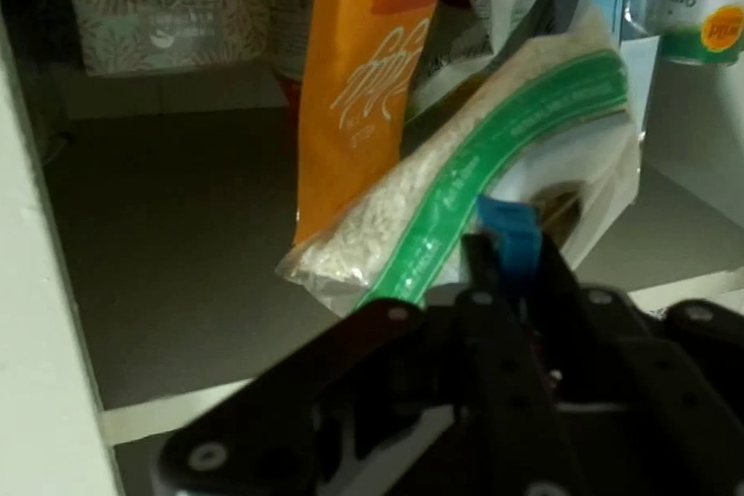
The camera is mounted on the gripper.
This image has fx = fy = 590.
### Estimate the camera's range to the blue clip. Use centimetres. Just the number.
16.3

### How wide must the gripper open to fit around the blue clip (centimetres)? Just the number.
1.2

